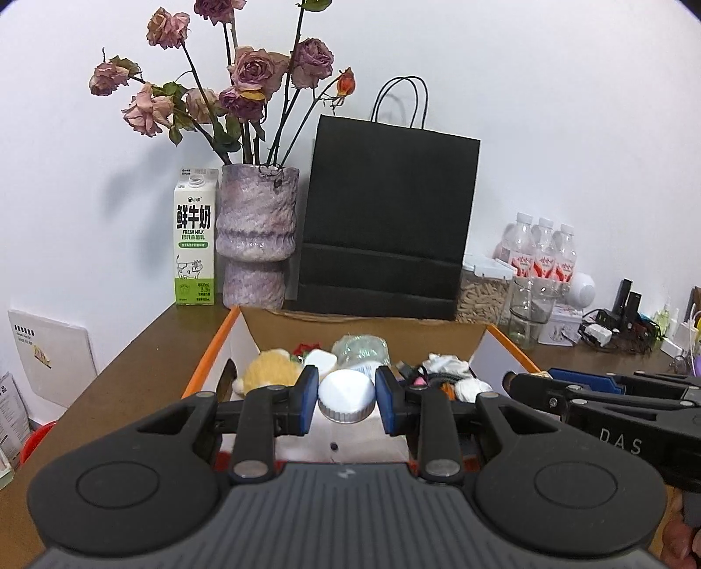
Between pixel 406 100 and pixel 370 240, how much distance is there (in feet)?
0.93

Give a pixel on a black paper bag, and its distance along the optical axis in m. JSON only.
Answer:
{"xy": [388, 219], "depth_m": 0.489}

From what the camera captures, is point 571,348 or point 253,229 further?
point 571,348

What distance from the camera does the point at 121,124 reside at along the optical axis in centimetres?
50.7

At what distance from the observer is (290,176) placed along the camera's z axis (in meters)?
0.48

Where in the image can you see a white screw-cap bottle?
[346,396]

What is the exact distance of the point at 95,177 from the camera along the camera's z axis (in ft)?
1.77

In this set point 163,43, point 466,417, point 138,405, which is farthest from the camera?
point 163,43

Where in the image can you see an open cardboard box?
(364, 326)

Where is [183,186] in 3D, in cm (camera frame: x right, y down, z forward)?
(-27.1, -17.6, 47.1)

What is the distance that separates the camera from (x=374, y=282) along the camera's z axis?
20.37 inches

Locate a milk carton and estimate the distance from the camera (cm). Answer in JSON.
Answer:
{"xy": [195, 239], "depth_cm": 50.0}

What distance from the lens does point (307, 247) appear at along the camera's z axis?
0.50 metres

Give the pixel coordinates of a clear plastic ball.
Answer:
(360, 348)

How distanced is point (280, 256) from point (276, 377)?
25.3 cm

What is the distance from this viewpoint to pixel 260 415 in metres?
0.08

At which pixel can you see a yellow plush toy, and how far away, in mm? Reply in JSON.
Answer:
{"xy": [267, 372], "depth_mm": 292}

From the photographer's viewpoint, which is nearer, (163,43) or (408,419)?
(408,419)

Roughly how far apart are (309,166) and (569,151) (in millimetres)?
564

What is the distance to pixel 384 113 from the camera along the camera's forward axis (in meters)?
0.53

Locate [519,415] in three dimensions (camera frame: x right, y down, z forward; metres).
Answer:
(0.050, 0.036, 0.082)

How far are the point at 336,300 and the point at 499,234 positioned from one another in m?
0.36

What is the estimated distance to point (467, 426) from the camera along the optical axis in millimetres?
92
